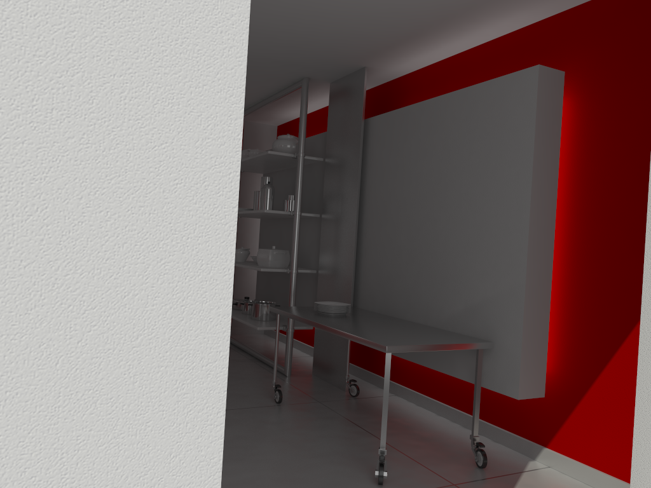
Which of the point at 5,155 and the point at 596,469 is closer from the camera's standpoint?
the point at 5,155

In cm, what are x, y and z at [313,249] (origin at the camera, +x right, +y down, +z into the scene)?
(-11, 5, 529)

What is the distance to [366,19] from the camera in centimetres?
356

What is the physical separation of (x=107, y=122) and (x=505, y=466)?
305 centimetres

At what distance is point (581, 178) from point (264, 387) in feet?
9.11

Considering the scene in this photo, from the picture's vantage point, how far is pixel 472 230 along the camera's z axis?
3.41 metres

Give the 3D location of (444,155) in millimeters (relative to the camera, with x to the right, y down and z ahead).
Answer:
(776, -578, 3672)

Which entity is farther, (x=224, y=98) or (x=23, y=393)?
(x=224, y=98)

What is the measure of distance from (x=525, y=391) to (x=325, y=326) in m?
1.17

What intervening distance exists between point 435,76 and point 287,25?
4.03 ft

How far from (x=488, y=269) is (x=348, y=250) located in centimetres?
152

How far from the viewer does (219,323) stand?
0.80 meters

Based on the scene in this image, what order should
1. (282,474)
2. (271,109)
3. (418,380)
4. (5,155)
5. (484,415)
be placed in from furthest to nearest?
(271,109) → (418,380) → (484,415) → (282,474) → (5,155)

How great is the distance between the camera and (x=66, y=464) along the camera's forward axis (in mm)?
710

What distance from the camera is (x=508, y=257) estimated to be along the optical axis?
3.14 meters

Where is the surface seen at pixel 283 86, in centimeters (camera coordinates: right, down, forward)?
(-39, -146, 523)

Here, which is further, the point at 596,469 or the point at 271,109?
the point at 271,109

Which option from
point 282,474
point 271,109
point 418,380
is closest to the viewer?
point 282,474

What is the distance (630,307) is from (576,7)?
170 centimetres

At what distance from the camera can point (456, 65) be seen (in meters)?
4.07

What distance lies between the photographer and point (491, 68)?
3.76 meters

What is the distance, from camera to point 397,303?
4054 millimetres

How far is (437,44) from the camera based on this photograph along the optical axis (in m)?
3.91
